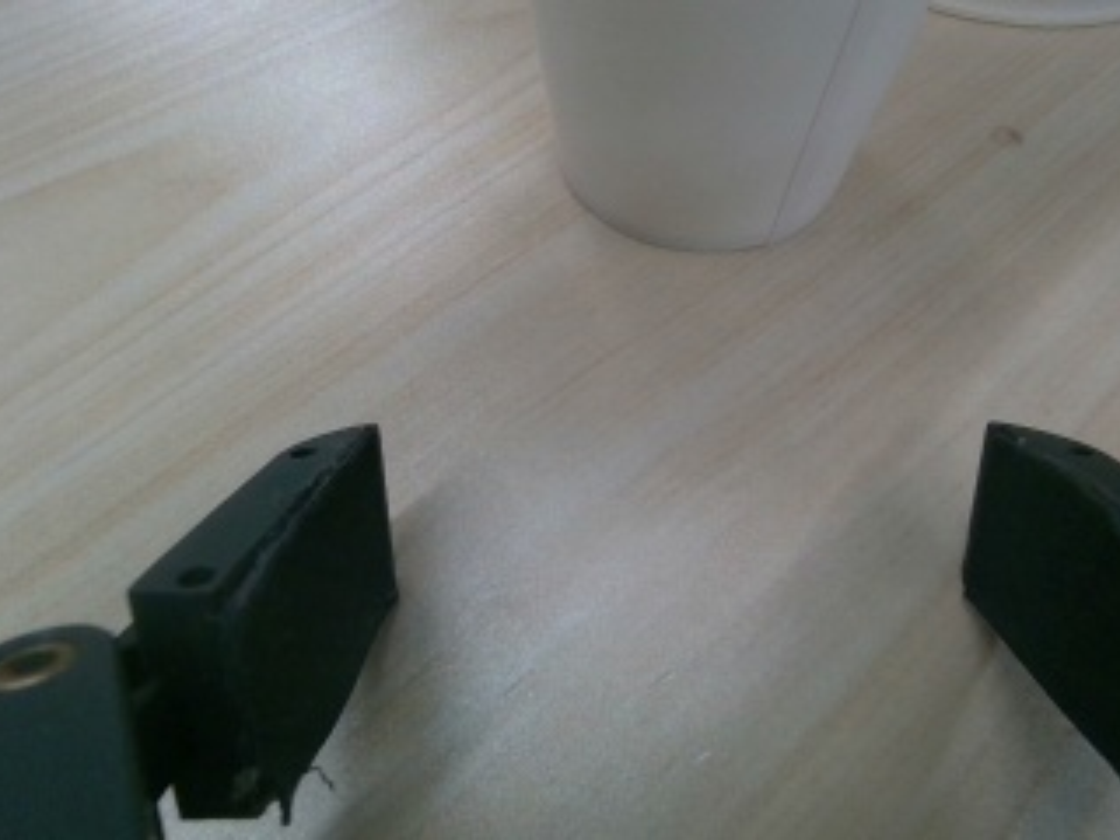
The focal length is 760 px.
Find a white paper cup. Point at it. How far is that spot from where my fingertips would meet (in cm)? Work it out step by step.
Where the fingertips would meet: at (670, 470), depth ≈ 11.4 cm
White paper cup: at (715, 96), depth ≈ 10.3 cm
Ahead = object depth − fingertip depth = 10.3 − 11.4 = -1.1 cm
Right of the fingertips ≈ 0.5 cm
Down from the fingertips ≈ -5.1 cm
Total distance = √(ahead² + right² + down²) = √((-1.1)² + 0.5² + (-5.1)²) = 5.2 cm
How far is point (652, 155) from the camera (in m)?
0.115
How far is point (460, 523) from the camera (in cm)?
10.8
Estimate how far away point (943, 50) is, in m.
0.159
